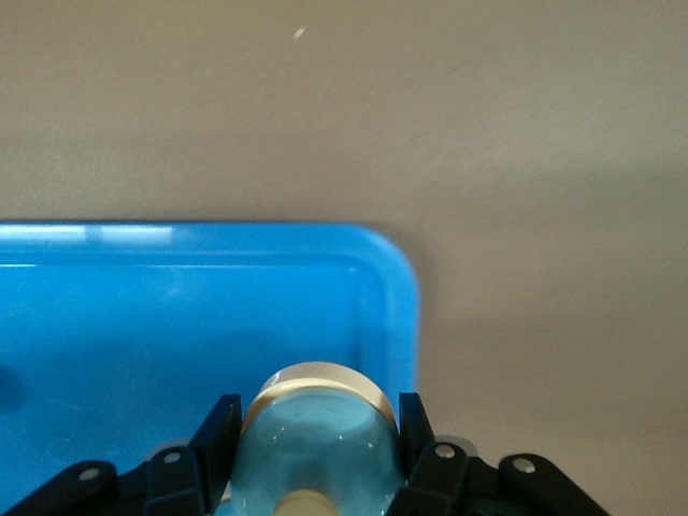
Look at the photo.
Operator: Along the viewing direction, how far away is the blue bell at x=317, y=446?
Robot: About 127 mm.
Operator: What depth would a depth sensor at the camera report for point x=467, y=215?
Robot: Maybe 220 mm.
Operator: Range to the tray floor at x=161, y=323?
Robot: It's 225 mm away.
Operator: What's the z-distance of point x=199, y=466 from the camera?
Robot: Roughly 115 mm from the viewpoint.
Operator: how far is point x=199, y=466 from the blue bell at x=317, y=446 in real life
Robot: Around 34 mm.
Operator: What's the depth of point x=360, y=264 in this frame?
Robot: Looks like 200 mm.
Operator: Measure the straight-line distance from the tray floor at x=161, y=323 to point x=453, y=488.
Robot: The distance is about 181 mm.
Operator: the camera and point x=518, y=243 more than 100 mm apart?
Robot: Yep.
